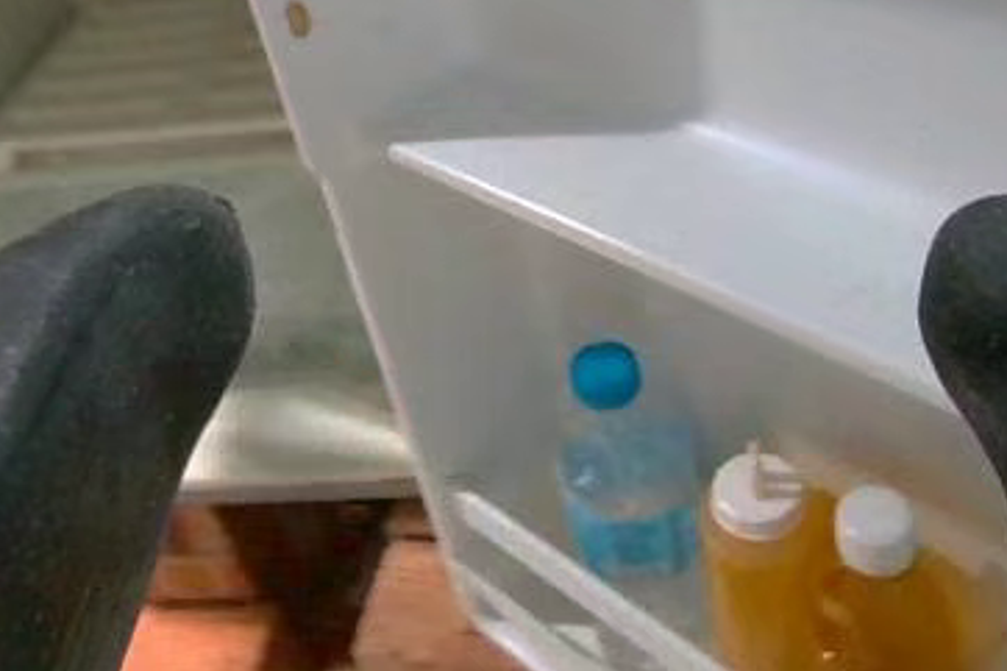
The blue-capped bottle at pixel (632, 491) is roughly 6 centimetres across.
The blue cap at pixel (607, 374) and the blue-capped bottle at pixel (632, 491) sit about 6 centimetres from each other.
